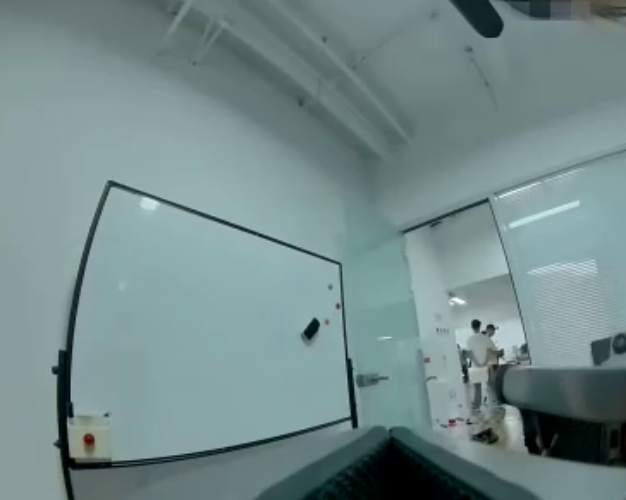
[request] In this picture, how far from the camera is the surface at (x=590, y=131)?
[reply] 49.9 inches
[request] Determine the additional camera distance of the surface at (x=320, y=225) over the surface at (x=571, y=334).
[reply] 36.9 inches
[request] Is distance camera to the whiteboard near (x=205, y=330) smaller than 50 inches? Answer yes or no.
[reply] Yes
